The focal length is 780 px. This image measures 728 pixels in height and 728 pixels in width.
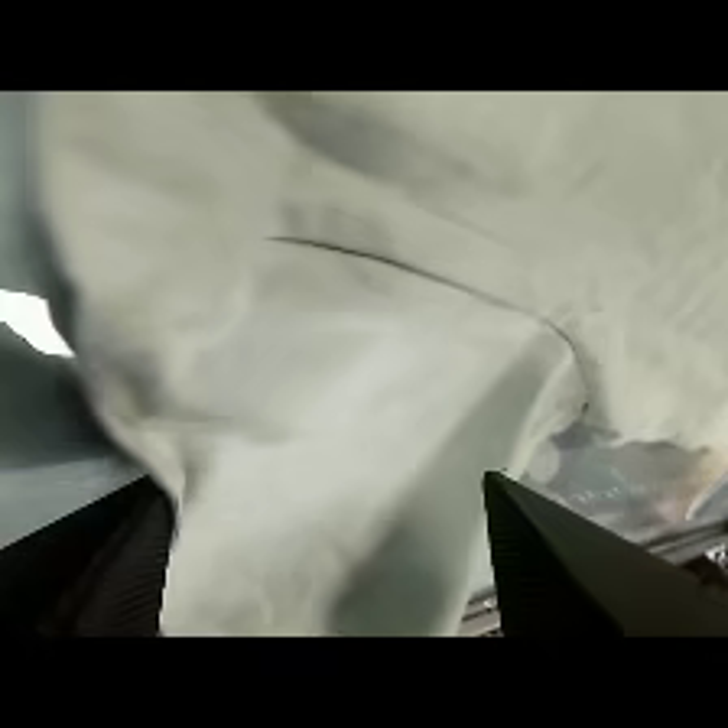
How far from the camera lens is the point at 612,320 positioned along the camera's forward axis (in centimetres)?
28.2

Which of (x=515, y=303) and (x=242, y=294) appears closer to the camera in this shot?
(x=242, y=294)

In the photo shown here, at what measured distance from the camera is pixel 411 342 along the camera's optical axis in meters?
0.21

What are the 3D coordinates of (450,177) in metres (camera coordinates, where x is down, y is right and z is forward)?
(-0.045, 0.025, 0.178)

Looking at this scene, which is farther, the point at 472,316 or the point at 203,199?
the point at 472,316

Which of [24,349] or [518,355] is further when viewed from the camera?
[518,355]

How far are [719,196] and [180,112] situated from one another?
0.694ft

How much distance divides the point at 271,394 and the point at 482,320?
72 millimetres

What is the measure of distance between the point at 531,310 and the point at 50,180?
0.16 metres

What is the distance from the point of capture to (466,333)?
0.744ft

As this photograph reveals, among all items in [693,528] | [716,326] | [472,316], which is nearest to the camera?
[472,316]

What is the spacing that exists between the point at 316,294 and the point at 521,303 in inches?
3.30

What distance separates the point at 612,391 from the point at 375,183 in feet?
0.66

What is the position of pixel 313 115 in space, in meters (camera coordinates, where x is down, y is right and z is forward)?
(-0.048, -0.005, 0.143)

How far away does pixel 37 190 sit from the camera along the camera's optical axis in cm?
12.1

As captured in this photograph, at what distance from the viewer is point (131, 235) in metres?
0.14

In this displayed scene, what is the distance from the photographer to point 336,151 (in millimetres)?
152

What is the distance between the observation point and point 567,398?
0.990 feet

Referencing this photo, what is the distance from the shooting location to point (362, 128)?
0.15m

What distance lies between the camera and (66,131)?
0.384ft

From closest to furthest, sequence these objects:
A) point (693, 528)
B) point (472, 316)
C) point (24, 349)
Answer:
point (24, 349)
point (472, 316)
point (693, 528)

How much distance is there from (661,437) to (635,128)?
0.804 ft

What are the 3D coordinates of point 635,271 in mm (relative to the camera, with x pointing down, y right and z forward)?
(-36, 101, 267)
